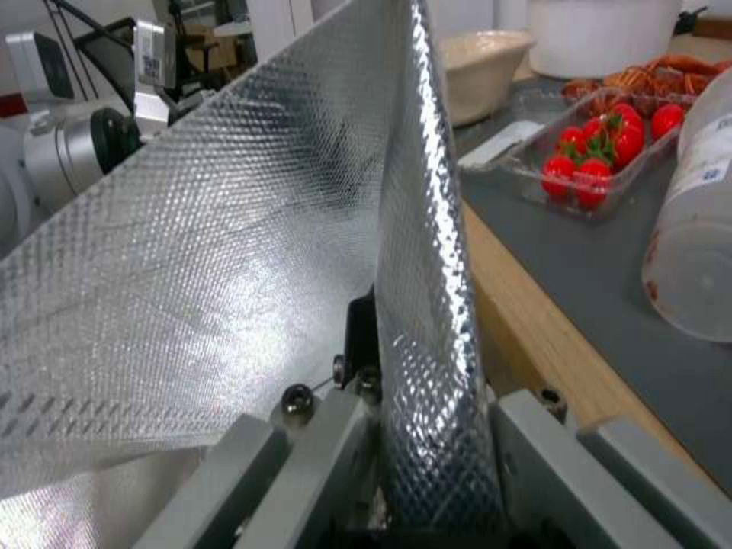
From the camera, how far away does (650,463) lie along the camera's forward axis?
2.70 inches

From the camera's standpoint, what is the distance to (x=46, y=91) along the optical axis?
30.7 centimetres

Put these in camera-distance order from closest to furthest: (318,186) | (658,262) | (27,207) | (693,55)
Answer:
1. (318,186)
2. (658,262)
3. (27,207)
4. (693,55)

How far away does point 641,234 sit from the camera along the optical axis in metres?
0.270

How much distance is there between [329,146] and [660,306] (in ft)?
0.654

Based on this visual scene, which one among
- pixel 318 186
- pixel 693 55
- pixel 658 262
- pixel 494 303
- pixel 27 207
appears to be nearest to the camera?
pixel 318 186

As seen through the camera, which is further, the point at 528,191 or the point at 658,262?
the point at 528,191

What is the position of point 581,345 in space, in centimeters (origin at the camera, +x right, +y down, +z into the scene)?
(12.1, 3.0, 20.9)

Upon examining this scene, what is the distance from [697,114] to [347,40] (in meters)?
0.262

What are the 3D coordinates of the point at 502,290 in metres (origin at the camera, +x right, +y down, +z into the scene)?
(0.091, 0.007, 0.251)

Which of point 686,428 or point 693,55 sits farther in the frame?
point 693,55

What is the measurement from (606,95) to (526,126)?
8.5 cm

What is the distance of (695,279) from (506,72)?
31.8cm

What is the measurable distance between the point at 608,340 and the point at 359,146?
0.542ft

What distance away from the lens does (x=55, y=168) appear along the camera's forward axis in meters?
0.322

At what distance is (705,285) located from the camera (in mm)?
188

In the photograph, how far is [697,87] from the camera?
387 mm

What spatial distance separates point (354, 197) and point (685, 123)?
0.865ft

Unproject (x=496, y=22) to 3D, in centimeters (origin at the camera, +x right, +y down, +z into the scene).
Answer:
(43.7, -64.7, 125.0)

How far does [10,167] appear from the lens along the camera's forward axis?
313 mm

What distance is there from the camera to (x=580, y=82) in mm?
446

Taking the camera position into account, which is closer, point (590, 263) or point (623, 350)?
point (623, 350)

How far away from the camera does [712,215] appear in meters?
0.180
